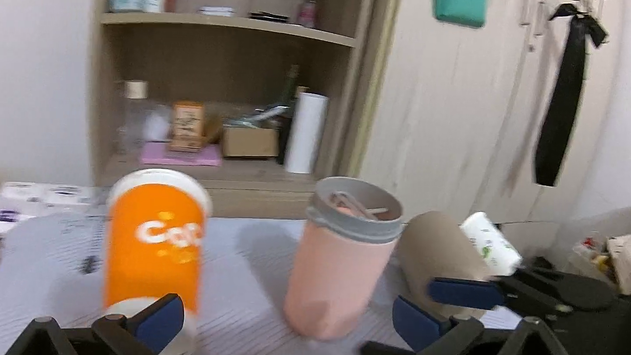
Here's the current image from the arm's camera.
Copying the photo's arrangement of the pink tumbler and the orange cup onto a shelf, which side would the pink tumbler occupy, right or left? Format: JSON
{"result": "right"}
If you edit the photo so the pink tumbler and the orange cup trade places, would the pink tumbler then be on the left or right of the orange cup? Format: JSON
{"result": "left"}
